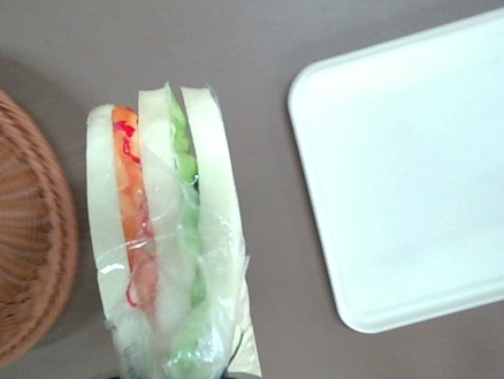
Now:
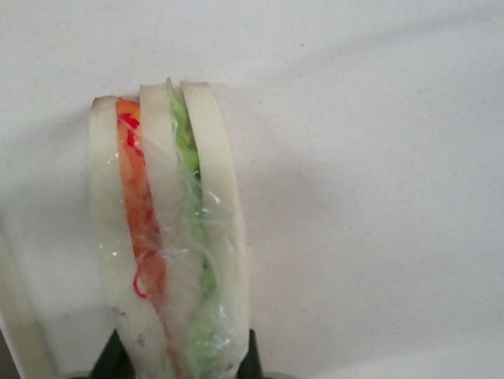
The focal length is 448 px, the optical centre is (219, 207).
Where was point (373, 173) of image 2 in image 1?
[496, 146]
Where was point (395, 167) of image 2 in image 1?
out of view
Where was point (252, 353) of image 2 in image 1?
on the gripper
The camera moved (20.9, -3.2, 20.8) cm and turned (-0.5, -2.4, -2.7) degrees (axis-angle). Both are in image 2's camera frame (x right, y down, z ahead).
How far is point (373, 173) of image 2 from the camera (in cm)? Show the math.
Same point in image 1: (496, 146)
Lens distortion: small
Without the rotation = (496, 146) rotated by (0.5, 2.4, 2.7) degrees = (526, 154)
Disparity in x = 526 − 373 = 153 px
Pixels from centre = 526 − 219 = 307 px
Depth = (focal length × move right − pixels from centre × move ahead) / disparity = (448 × 20.9 − 307 × 20.8) / 153 = (9363.2 − 6385.6) / 153 = 2977.6 / 153 = 19.5 cm
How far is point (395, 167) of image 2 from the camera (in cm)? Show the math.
Same point in image 1: out of view, so can't triangulate
Depth by eye ≈ 18.7 cm
